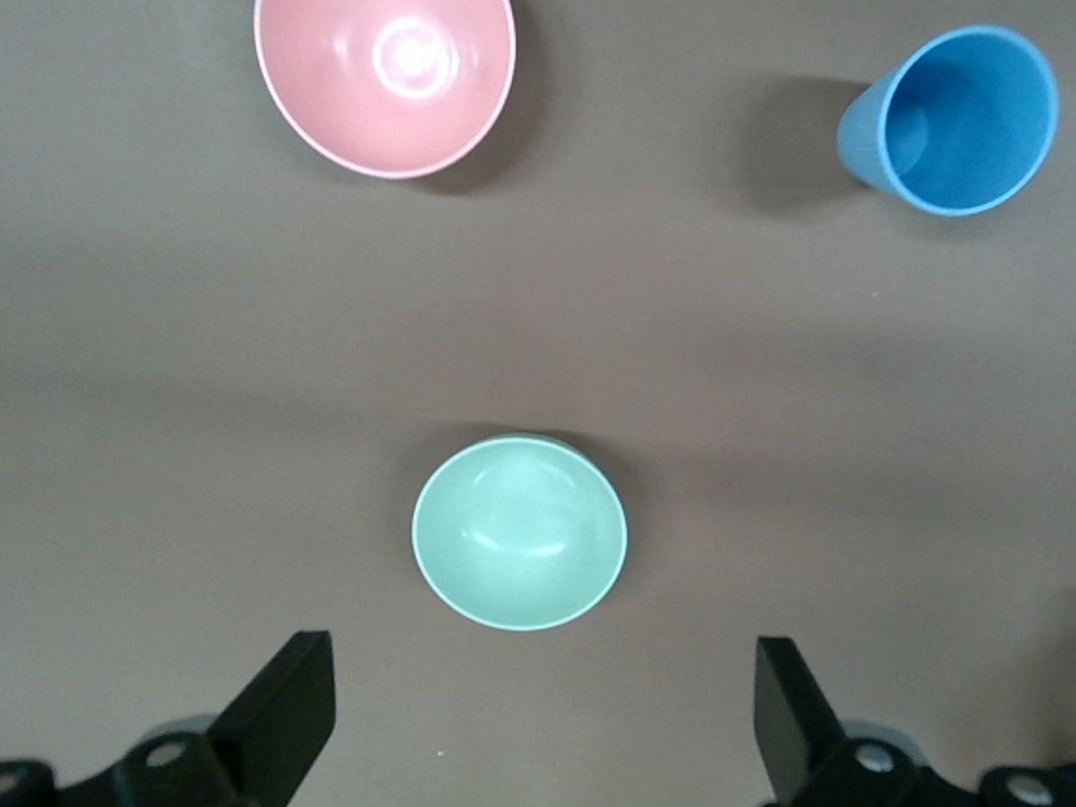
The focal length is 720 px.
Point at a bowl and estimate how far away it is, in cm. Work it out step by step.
Location: (384, 39)
Opposite edges: (258, 60), (512, 60)
Span in the image = 512 - 258 = 254 px
Real span ~ 13.2 cm
Depth = focal length * real span / span in the image = 720 * 13.2 / 254 = 37.4 cm
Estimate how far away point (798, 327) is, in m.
0.465
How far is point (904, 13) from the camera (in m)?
0.412
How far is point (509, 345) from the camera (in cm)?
47.0
